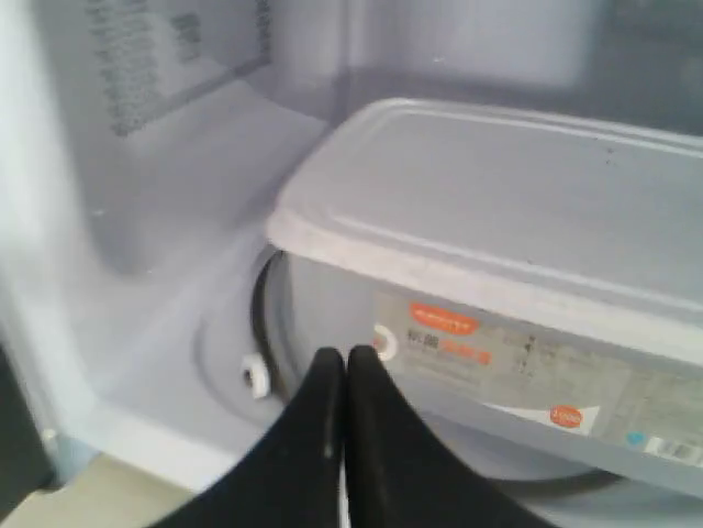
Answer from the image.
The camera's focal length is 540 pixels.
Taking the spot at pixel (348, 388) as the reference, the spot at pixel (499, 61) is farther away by 10.5 inches.
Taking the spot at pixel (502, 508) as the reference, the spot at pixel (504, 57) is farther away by 11.8 inches.
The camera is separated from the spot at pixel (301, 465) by 2.8 inches.
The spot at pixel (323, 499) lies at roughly 2.5 inches from the camera.
